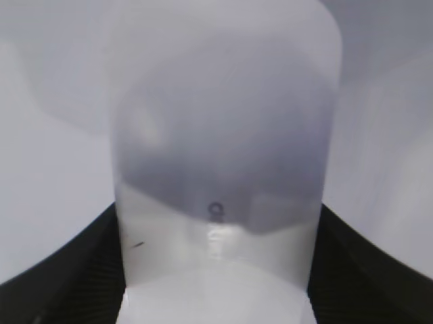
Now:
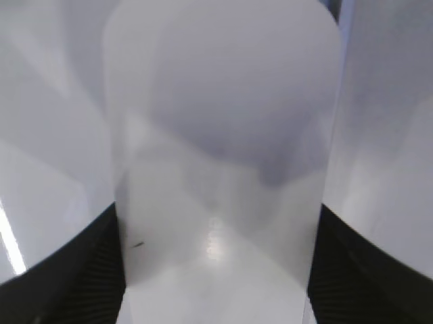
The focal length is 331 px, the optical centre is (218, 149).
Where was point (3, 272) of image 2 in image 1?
[25, 205]
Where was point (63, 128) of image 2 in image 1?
[75, 90]
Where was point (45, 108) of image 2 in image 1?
[64, 76]
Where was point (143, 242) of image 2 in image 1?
moved
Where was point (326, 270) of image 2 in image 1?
on the gripper
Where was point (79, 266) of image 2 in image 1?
on the gripper
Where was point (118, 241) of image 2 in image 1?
on the gripper
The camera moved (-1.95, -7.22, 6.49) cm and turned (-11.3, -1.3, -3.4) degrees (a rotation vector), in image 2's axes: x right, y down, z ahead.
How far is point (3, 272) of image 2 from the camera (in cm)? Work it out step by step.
In image 1: (25, 205)
Lens distortion: small
With the camera's turn undone = (25, 205) rotated by (11.3, 1.3, 3.4) degrees = (36, 128)
Disparity in y = 128 - 272 = -144 px
Pixels from centre = 128 - 149 = -21 px
Depth = (focal length × move down - pixels from centre × move ahead) / disparity = (331 × (-7.22) - (-21) × 6.49) / (-144) = (-2389.82 - (-136.29)) / (-144) = -2253.53 / (-144) = 15.6 cm
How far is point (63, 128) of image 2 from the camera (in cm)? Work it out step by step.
In image 1: (75, 90)
Lens distortion: small
With the camera's turn undone = (75, 90) rotated by (11.3, 1.3, 3.4) degrees = (82, 11)
Disparity in y = 11 - 128 = -117 px
Pixels from centre = 11 - 149 = -138 px
Depth = (focal length × move down - pixels from centre × move ahead) / disparity = (331 × (-7.22) - (-138) × 6.49) / (-117) = (-2389.82 - (-895.62)) / (-117) = -1494.2 / (-117) = 12.8 cm
